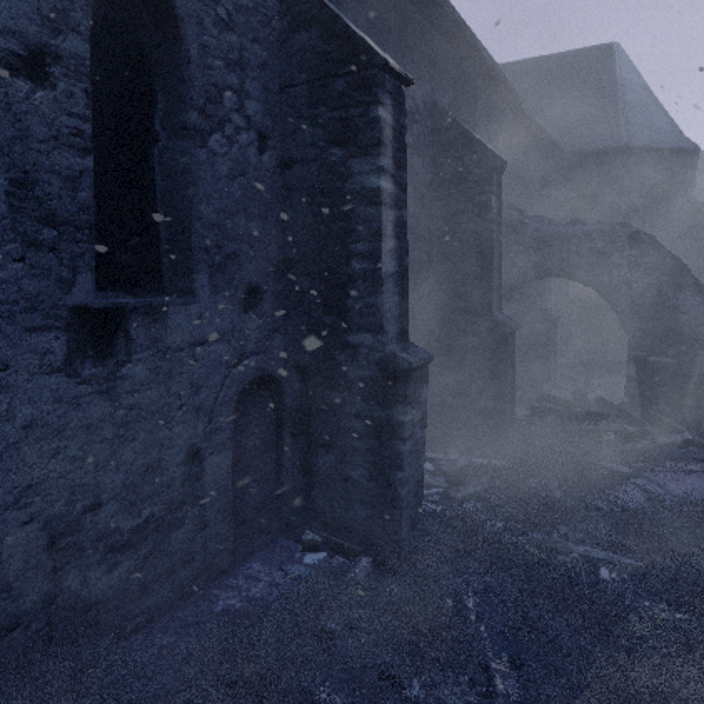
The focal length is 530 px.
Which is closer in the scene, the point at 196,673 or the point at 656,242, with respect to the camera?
the point at 196,673

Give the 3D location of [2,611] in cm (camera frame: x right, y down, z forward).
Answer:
(-235, 173, 349)

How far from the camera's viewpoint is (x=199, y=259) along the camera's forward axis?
4728 millimetres

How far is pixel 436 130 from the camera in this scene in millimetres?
9057

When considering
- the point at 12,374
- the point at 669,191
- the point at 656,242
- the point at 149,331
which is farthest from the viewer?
the point at 669,191

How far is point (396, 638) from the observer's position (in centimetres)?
401

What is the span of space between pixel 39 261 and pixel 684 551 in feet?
21.1

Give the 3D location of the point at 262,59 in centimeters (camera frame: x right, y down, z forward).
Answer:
(-92, -299, 522)

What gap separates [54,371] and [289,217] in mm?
2960

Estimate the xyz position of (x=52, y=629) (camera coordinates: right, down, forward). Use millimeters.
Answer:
(-2186, 2007, 3827)

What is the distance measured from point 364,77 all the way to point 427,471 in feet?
18.1

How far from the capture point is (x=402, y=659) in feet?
13.5

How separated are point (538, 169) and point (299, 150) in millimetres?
14813

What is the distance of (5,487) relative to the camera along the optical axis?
3.42 metres

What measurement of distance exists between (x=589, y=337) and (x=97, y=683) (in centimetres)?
1986

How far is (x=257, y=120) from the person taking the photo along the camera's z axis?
17.2 ft

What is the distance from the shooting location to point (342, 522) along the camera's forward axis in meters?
5.84

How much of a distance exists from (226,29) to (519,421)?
888 centimetres

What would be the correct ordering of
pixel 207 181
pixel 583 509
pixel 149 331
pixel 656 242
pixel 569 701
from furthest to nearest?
pixel 656 242 → pixel 583 509 → pixel 207 181 → pixel 149 331 → pixel 569 701

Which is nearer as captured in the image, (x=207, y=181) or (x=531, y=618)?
(x=531, y=618)

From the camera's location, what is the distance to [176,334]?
15.0 ft

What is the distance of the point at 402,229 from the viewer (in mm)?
5587

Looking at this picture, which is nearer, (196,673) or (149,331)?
(196,673)
